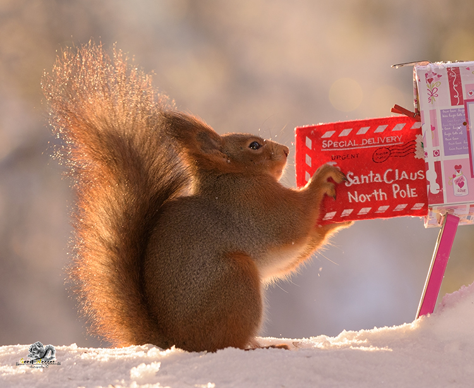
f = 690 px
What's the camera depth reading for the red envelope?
430 mm
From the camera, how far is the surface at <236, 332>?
394 mm
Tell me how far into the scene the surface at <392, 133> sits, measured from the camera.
434 mm
